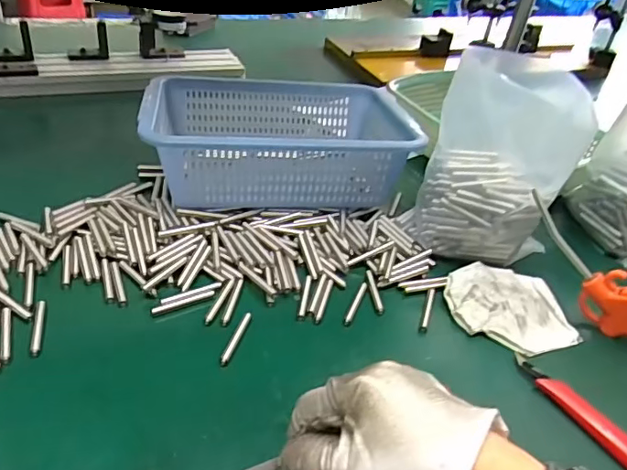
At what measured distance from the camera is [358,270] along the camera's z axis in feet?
1.85

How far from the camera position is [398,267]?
0.56 meters

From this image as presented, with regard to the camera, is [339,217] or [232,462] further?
[339,217]

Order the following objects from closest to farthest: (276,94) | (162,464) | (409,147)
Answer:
(162,464)
(409,147)
(276,94)

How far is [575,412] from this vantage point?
43.7 centimetres

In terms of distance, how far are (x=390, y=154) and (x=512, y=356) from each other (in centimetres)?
23.9

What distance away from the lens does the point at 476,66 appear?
0.54 meters

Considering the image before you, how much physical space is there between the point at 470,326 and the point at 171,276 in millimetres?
284

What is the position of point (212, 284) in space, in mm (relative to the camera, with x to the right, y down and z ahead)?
(-96, 47, 520)

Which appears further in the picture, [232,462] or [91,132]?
[91,132]

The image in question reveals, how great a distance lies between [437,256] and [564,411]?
0.20m

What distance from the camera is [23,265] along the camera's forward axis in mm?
514

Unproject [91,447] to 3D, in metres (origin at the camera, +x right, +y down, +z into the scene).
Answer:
(-0.155, 0.148, 0.380)

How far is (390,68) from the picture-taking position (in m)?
1.09

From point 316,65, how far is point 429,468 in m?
0.97

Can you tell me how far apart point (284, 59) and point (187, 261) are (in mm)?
722

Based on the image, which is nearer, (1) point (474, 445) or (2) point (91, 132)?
(1) point (474, 445)

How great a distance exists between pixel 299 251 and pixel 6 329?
273 millimetres

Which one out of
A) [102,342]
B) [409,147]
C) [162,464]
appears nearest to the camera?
[162,464]

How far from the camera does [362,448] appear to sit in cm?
27.8

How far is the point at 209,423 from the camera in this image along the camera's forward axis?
0.40 metres

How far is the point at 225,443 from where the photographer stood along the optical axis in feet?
1.27

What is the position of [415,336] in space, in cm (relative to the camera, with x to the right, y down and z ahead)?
(9.3, 9.3, 50.1)
